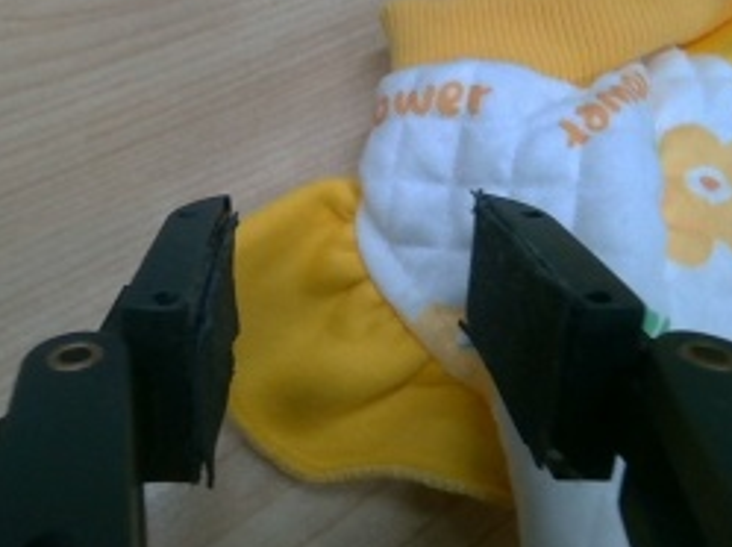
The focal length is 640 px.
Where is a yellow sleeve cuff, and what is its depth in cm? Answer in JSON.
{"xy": [333, 357], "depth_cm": 11.0}
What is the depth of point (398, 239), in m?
0.10
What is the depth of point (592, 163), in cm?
9.4
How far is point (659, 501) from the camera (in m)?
0.06
